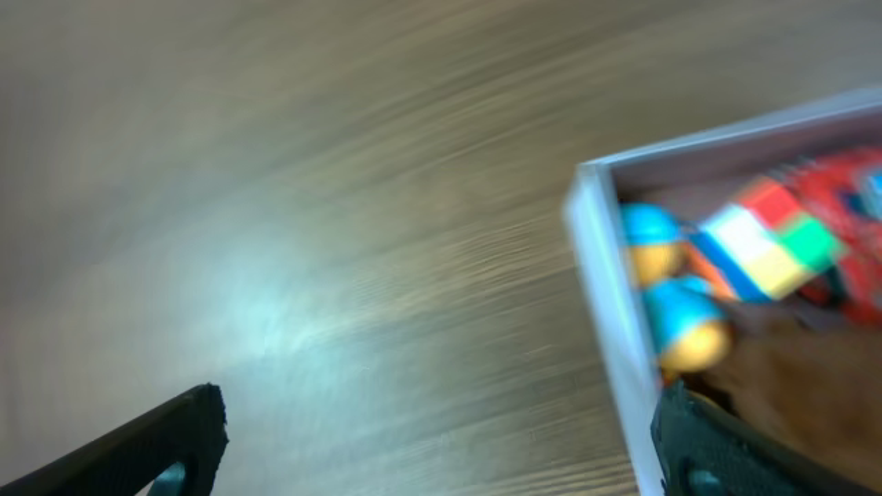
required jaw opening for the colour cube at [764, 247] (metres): 0.065
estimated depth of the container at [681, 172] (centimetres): 26.7
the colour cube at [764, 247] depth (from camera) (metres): 0.242
